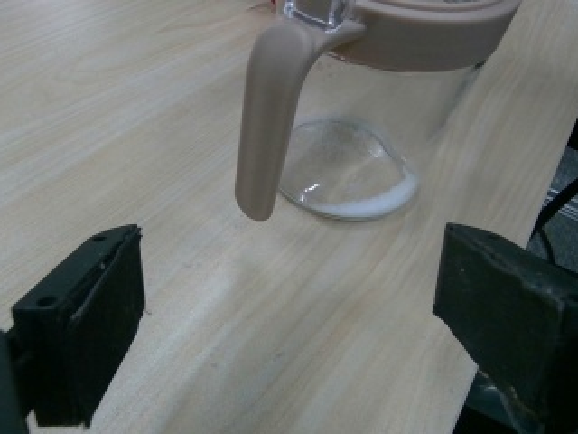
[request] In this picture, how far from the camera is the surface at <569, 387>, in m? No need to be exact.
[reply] approximately 0.06m
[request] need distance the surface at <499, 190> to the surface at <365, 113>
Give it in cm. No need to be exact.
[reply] approximately 11cm
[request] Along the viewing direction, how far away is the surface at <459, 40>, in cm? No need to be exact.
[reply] approximately 12cm
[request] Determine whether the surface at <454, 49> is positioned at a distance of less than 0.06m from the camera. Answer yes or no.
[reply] no
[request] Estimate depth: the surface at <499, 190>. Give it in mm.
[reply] approximately 210mm
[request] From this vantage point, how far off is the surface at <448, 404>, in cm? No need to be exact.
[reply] approximately 14cm
